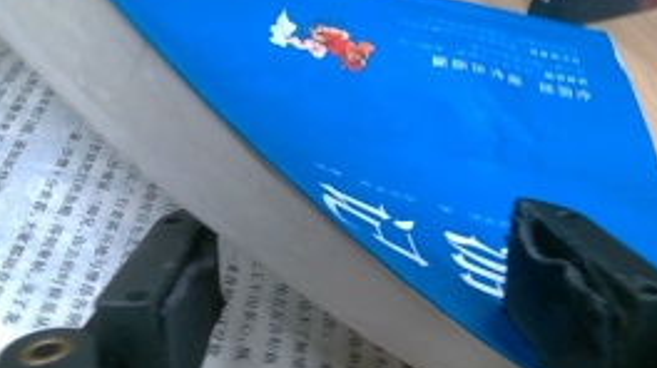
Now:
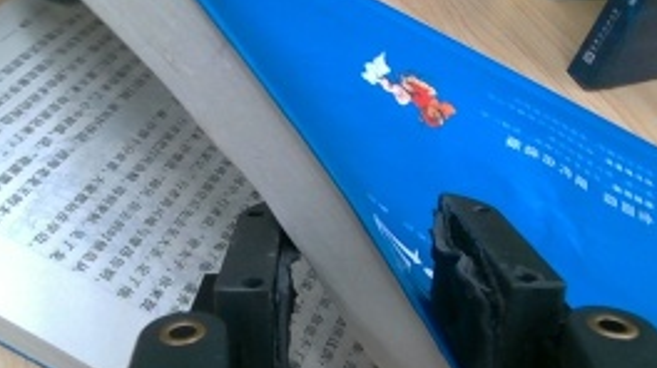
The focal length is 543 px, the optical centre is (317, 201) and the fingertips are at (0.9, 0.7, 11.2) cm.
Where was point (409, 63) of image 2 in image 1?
[314, 13]
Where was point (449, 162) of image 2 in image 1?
[381, 101]
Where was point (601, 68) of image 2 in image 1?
[560, 5]
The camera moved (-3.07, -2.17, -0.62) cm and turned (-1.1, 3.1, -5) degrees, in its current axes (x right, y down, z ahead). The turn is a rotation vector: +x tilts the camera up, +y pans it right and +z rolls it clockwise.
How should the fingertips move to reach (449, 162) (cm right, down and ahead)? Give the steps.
Same point in image 1: (381, 101)
Lens distortion: small
With the camera's turn undone = (381, 101) rotated by (1.1, -3.1, 5) degrees = (360, 95)
Shift in x = 360 - 449 = -89 px
Pixels from centre = 360 - 317 = 43 px
Depth = (focal length * move right - pixels from centre * move ahead) / shift = (543 * (-3.07) - 43 * (-0.62)) / (-89) = (-1667.01 - (-26.66)) / (-89) = -1640.35 / (-89) = 18.4 cm
Right of the camera = (x - centre x) * depth / focal length = (449 - 317) * 18.4 / 543 = 4.5 cm
Down from the camera = (y - centre y) * depth / focal length = (162 - 201) * 18.4 / 543 = -1.3 cm
From the fingertips = (right, down, depth) - fingertips = (4.5, -1.3, 18.4) - (0.9, 0.7, 11.2) = (3.6, -2.0, 7.2) cm
Between the fingers? no
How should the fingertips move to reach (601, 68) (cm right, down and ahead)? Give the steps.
Same point in image 1: (560, 5)
Lens distortion: small
With the camera's turn undone = (560, 5) rotated by (1.1, -3.1, 5) degrees = (543, 18)
Shift in x = 543 - 601 = -58 px
Pixels from centre = 543 - 317 = 226 px
Depth = (focal length * move right - pixels from centre * move ahead) / shift = (543 * (-3.07) - 226 * (-0.62)) / (-58) = (-1667.01 - (-140.12)) / (-58) = -1526.89 / (-58) = 26.3 cm
Right of the camera = (x - centre x) * depth / focal length = (601 - 317) * 26.3 / 543 = 13.8 cm
Down from the camera = (y - centre y) * depth / focal length = (68 - 201) * 26.3 / 543 = -6.4 cm
From the fingertips = (right, down, depth) - fingertips = (13.8, -6.4, 26.3) - (0.9, 0.7, 11.2) = (12.9, -7.1, 15.1) cm
Between the fingers? no
